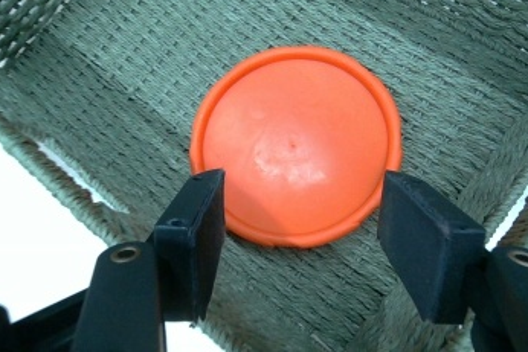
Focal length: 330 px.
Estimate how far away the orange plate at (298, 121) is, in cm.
24.1
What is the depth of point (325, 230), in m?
0.215
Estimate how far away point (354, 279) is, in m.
0.228
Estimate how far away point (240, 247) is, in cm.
24.4
